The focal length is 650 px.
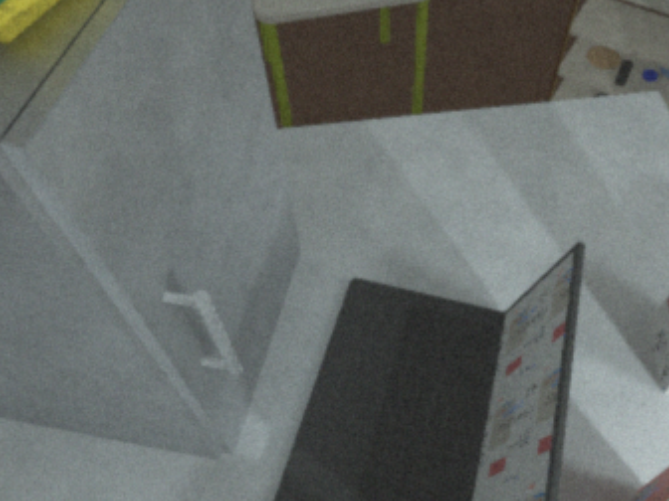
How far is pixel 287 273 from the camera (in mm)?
851

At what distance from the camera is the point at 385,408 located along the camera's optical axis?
760 millimetres

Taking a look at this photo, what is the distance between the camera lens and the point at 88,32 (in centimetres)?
37.2

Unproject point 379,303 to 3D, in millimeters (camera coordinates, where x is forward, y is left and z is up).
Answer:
(837, -60, -68)

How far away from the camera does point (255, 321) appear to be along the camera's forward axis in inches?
29.52

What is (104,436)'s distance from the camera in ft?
2.545

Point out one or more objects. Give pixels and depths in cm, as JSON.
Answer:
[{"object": "laptop", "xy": [439, 428], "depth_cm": 74.2}]

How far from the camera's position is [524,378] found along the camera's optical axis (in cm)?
66.6

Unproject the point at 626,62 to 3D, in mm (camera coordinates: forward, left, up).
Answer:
(1677, -801, 516)

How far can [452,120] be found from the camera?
1021 mm

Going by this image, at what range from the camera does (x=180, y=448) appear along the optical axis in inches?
29.43
